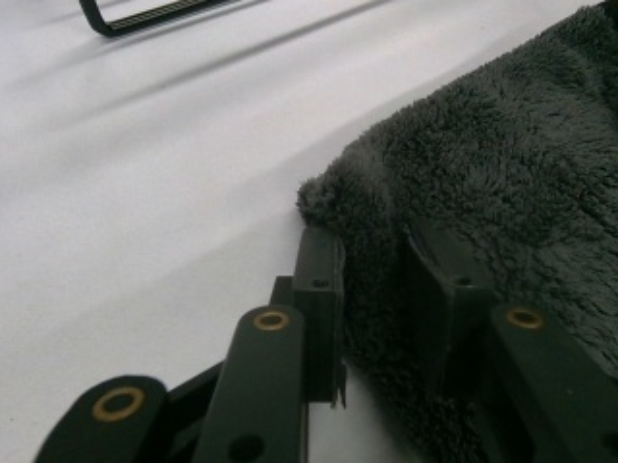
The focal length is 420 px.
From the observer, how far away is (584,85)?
0.413ft

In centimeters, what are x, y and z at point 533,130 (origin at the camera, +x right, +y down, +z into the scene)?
(6.2, -2.8, 11.1)

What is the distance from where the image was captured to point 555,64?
0.125 meters

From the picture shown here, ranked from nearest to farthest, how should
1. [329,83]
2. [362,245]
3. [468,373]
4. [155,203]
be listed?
[468,373] → [362,245] → [155,203] → [329,83]

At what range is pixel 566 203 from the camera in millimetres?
100

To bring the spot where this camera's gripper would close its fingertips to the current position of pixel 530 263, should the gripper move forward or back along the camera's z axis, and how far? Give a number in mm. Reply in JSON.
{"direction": "back", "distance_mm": 21}

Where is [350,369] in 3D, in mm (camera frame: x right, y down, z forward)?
(9, 31, 92)

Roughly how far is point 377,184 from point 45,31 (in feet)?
0.391

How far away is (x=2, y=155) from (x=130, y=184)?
0.034 meters

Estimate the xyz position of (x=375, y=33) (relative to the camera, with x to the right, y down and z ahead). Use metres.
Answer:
(0.026, -0.076, 0.159)

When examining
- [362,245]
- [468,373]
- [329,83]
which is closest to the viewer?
[468,373]

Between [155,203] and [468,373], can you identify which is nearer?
[468,373]

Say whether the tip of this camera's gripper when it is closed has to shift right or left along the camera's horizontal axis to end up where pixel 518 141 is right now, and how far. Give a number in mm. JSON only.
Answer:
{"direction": "right", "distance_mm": 40}

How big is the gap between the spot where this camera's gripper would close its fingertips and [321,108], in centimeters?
5.6

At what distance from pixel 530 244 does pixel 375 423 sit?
0.178ft

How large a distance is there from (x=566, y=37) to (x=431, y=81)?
4.4 centimetres

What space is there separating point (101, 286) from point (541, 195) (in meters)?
0.111

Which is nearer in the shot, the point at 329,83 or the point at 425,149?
the point at 425,149

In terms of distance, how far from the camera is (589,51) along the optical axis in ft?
0.412

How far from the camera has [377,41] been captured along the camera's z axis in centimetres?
15.7

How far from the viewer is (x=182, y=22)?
14.6cm

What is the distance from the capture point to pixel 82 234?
0.111 metres

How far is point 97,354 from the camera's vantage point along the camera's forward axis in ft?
0.327

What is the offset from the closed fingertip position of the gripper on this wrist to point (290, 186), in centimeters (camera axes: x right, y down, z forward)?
(-2.1, -2.1, 1.3)

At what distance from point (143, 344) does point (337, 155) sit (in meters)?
0.077

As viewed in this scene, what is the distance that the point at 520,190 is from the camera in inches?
3.92

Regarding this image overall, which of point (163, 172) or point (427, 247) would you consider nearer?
point (427, 247)
